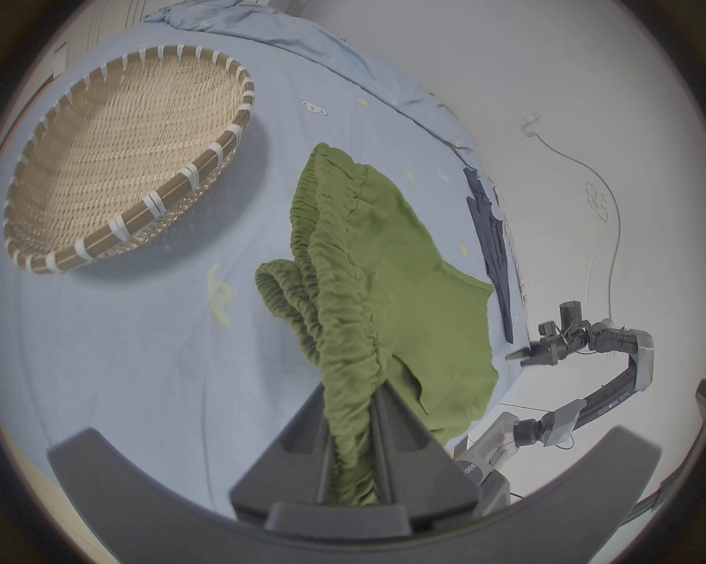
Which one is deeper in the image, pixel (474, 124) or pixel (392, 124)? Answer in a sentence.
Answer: Between pixel (474, 124) and pixel (392, 124), the one that lies farther from the camera is pixel (474, 124).
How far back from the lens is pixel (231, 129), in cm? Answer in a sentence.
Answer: The estimated depth of pixel (231, 129) from the camera is 9.9cm.
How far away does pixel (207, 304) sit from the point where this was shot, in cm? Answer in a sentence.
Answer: In camera coordinates, pixel (207, 304) has a depth of 13.9cm.
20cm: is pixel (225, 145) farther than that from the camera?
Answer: Nope.
